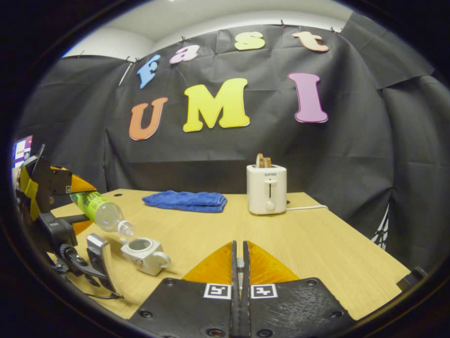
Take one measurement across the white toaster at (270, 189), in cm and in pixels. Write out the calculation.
Real size ≈ 12.7 cm
Opposite edges: (247, 189), (286, 189)
Size in the image = 286 − 247 = 39 px
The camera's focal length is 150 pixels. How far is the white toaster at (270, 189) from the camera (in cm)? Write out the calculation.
Depth = focal length × real size / size in the image = 150 × 12.7 / 39 = 48.8 cm
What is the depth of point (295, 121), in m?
0.628
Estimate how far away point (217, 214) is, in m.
0.504
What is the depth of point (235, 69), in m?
0.668
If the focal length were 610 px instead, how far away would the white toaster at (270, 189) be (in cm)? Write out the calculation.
Depth = focal length × real size / size in the image = 610 × 12.7 / 39 = 198.6 cm
